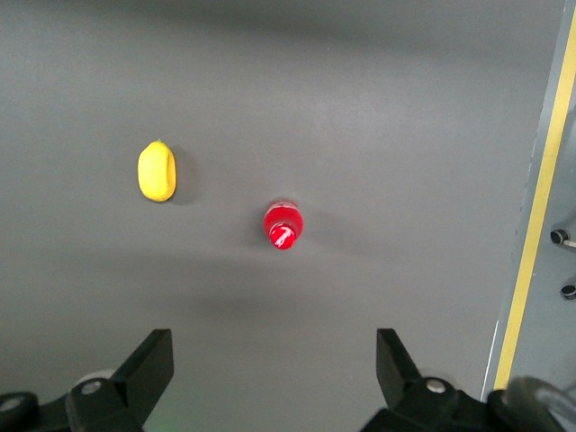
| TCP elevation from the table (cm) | 40 |
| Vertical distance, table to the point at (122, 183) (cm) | 0 |
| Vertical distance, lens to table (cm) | 55 |
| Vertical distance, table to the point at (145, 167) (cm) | 5 |
